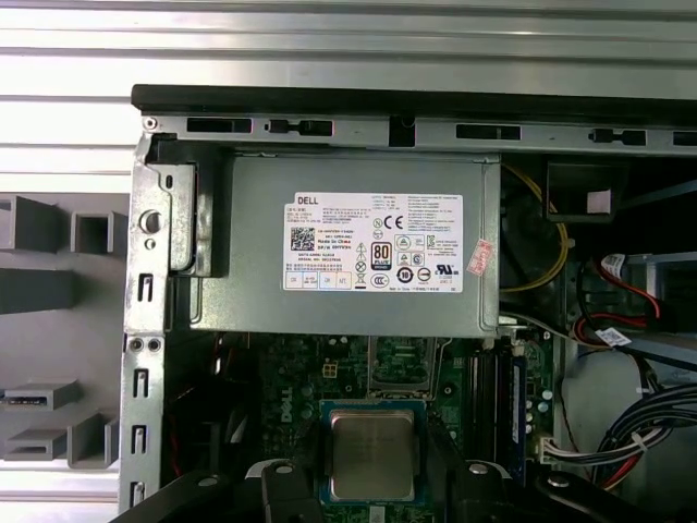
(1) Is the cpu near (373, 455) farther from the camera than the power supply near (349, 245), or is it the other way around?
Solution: power supply
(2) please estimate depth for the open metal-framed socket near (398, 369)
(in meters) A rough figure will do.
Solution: 0.33
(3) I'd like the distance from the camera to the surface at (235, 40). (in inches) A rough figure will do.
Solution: 14
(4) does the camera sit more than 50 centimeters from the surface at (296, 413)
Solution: No.
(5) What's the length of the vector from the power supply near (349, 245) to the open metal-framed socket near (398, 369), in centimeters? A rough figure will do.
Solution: 17
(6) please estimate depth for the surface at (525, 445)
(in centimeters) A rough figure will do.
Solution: 29
